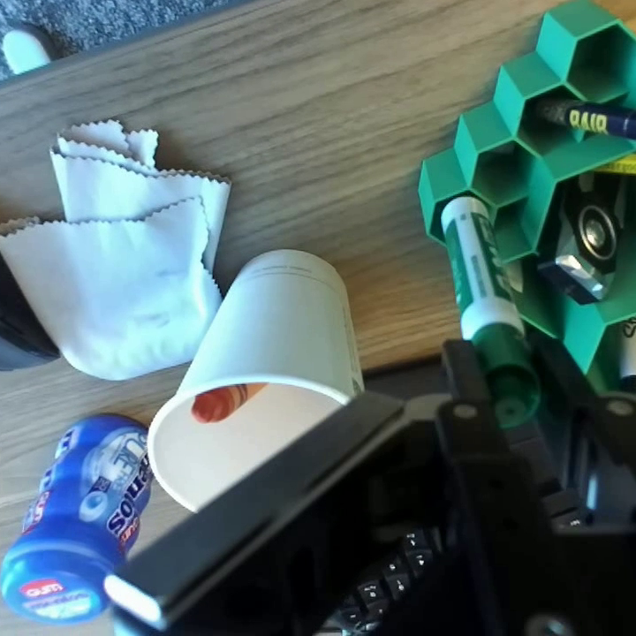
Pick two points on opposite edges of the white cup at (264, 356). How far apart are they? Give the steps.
True size ≈ 10.6 cm
Edges: (147, 441), (346, 297)
Size in pixels = √((346 − 147)² + (441 − 297)²) = 246 px
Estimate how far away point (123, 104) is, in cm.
26.6
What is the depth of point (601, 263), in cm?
23.1
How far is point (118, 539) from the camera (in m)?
0.321
